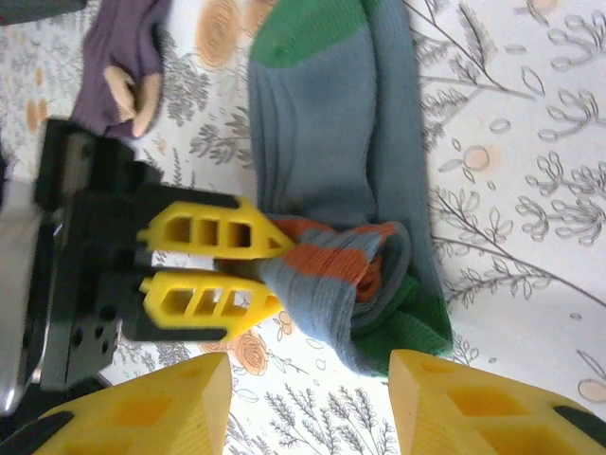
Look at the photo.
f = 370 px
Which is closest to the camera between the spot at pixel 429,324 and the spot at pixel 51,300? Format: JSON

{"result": "spot at pixel 51,300"}

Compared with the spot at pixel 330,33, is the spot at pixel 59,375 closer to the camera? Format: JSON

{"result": true}

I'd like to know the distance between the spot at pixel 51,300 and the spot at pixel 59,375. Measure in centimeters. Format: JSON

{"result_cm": 2.7}

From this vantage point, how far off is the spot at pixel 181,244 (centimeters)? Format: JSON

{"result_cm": 14.2}

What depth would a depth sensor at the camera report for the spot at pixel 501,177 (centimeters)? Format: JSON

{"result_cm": 13.6}

